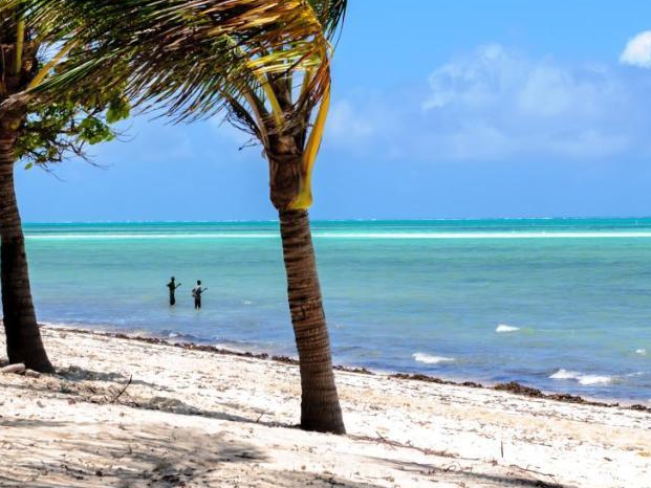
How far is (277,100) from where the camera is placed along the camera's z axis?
8235 mm

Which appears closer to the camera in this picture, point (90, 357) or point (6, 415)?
point (6, 415)

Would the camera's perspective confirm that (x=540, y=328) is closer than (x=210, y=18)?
No

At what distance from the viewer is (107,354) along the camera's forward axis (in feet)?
65.0

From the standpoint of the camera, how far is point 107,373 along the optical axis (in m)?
14.2

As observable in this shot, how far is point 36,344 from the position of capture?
11991 millimetres

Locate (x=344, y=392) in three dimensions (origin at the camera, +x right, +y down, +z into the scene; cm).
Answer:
(26, 224, 1584)

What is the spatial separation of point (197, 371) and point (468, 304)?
21.1 meters

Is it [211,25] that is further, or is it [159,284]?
[159,284]

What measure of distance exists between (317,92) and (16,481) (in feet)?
12.3

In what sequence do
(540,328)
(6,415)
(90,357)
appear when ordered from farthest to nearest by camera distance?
(540,328)
(90,357)
(6,415)

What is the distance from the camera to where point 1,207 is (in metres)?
11.5

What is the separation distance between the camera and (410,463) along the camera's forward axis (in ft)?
23.4

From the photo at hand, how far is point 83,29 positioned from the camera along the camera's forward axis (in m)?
6.46

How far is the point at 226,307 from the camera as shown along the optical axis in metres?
37.5

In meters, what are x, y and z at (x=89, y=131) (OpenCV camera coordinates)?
(-3.08, -1.47, 13.06)

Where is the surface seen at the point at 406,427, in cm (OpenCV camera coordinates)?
(92, 214, 1230)

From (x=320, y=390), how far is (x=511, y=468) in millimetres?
1747

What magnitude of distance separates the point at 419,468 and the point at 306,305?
85.9 inches

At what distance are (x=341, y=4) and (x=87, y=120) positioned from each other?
6.18m

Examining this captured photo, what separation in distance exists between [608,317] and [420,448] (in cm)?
2439

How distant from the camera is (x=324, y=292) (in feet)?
139

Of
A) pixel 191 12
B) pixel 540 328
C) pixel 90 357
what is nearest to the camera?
pixel 191 12
